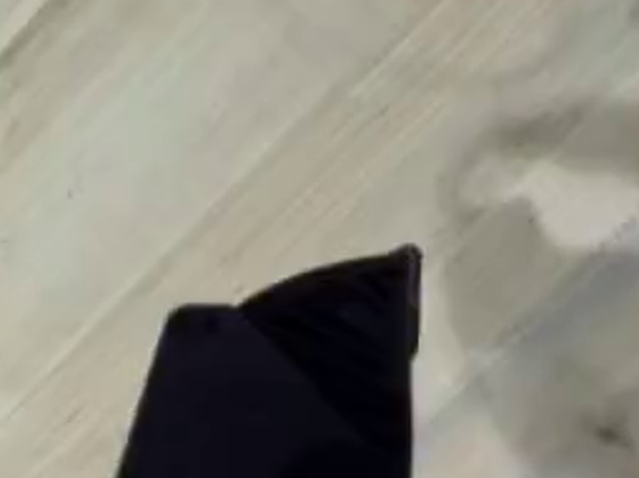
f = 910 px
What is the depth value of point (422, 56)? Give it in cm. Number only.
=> 41.1
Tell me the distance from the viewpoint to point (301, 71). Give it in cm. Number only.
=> 43.2
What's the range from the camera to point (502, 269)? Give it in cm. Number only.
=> 40.6
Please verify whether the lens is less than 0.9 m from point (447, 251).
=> Yep
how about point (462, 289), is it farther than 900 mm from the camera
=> Nope
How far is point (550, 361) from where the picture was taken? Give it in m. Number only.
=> 0.402
